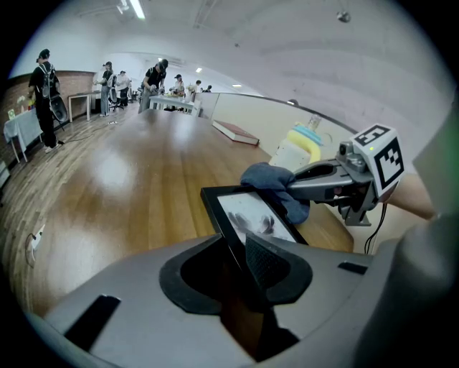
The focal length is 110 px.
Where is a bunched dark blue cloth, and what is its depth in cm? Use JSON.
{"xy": [277, 184], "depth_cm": 14.9}
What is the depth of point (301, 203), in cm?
15.7
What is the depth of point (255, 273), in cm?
8.8
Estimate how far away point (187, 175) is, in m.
0.18
